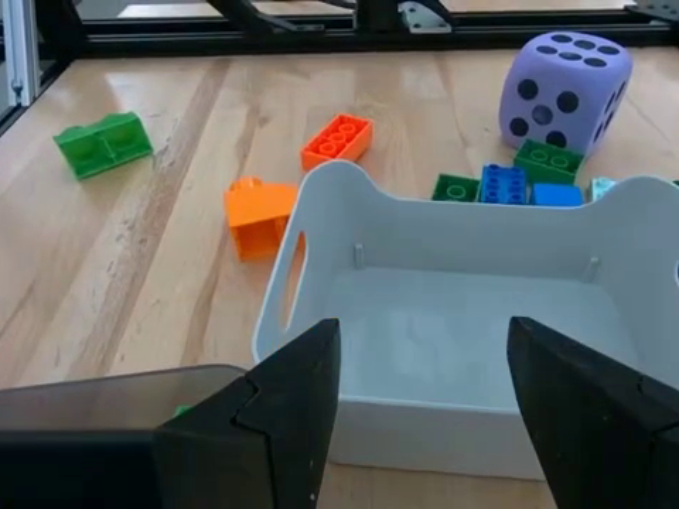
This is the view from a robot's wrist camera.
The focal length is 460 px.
how far left or right do the fingers have to go to be in line with the purple die
Answer in a sentence. -> The side-to-side move that centers the gripper on the purple die is 12.8 cm right.
If I wanted my jaws lined up with the green brick seen at (103, 143), how far would I slide sideways? Answer in a sentence. -> The sideways correction needed to align the end effector with the green brick seen at (103, 143) is 23.2 cm left.
How far in front of the tool tip does the purple die sit along the approach axis, ignoring sideways offset? Answer in a sentence. -> Only counting the approach direction, the purple die is forward of the fingertip plane by 26.2 cm.
